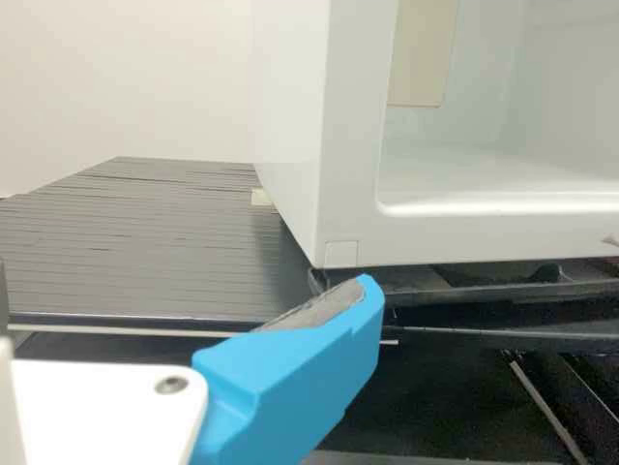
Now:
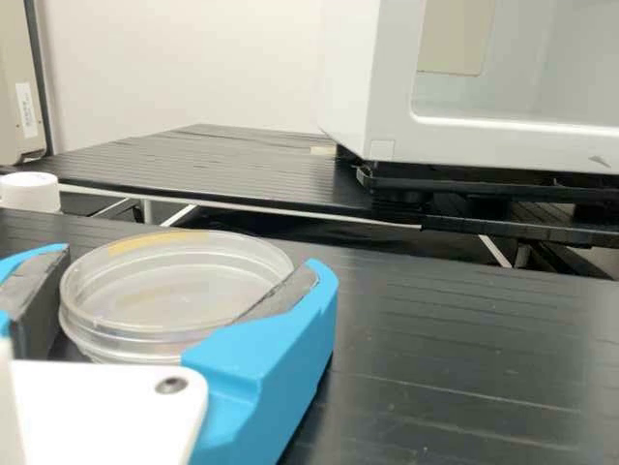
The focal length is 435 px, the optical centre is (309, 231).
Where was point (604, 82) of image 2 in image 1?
[580, 123]
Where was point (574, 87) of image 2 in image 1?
[542, 127]
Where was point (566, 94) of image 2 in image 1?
[534, 134]
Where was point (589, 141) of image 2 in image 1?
[598, 221]
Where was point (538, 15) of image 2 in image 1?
[494, 46]
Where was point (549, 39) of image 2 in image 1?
[508, 71]
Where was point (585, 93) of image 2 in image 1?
[558, 134]
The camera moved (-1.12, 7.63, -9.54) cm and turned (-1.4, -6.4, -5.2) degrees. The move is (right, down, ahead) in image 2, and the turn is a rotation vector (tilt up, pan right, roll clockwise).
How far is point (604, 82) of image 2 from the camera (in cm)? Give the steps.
Match in image 1: (580, 123)
Lens distortion: small
Corrected for the turn = (580, 123) rotated by (1.4, 6.4, 5.2) degrees = (665, 132)
Disparity in x = 665 − 604 = 61 px
Pixels from centre = 665 − 309 = 356 px
Depth = (focal length × move right − pixels from centre × move ahead) ÷ disparity = (435 × (-1.12) − 356 × (-9.54)) ÷ 61 = (-487.2 − (-3396.24)) ÷ 61 = 2909.04 ÷ 61 = 47.7 cm
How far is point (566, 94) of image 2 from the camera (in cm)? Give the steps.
Match in image 1: (534, 134)
Lens distortion: small
Corrected for the turn = (534, 134) rotated by (1.4, 6.4, 5.2) degrees = (610, 140)
Disparity in y = 140 − 94 = 46 px
Pixels from centre = 140 − 231 = -91 px
Depth = (focal length × move down − pixels from centre × move ahead) ÷ disparity = (435 × 7.63 − (-91) × (-9.54)) ÷ 46 = (3319.05 − 868.14) ÷ 46 = 2450.91 ÷ 46 = 53.3 cm
